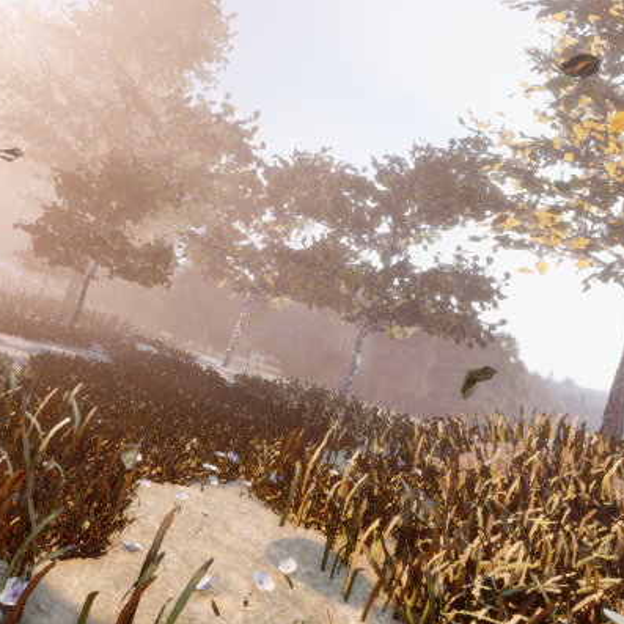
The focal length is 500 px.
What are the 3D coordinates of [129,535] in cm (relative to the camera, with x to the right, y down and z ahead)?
(-231, 274, 632)

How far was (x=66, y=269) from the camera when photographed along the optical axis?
41.8 m

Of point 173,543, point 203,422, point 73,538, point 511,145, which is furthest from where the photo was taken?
point 511,145

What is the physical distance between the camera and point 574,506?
39.2 ft

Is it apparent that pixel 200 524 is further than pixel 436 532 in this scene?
No

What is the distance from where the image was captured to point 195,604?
5.39 m

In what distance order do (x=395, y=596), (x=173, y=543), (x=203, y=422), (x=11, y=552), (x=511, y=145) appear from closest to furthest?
(x=11, y=552)
(x=173, y=543)
(x=395, y=596)
(x=203, y=422)
(x=511, y=145)

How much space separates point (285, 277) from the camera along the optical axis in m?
38.6

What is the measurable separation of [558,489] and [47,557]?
11.8 m

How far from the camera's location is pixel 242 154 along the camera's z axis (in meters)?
38.0

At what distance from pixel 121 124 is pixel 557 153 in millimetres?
27203

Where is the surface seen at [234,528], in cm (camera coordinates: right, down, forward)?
(-118, 311, 759)

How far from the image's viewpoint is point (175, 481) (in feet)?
28.3

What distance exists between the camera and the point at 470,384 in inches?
93.8

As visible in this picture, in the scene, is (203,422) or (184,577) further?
(203,422)

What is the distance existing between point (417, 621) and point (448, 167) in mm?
29720

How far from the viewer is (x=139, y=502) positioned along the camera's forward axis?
716 cm

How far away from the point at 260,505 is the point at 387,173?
28276 mm

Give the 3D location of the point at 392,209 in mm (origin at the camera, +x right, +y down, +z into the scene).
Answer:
(5171, -7062, 34286)

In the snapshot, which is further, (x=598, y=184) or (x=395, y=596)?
(x=598, y=184)

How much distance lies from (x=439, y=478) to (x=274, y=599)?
8568 mm

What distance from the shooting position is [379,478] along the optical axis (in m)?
12.8

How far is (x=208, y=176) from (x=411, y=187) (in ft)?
46.8
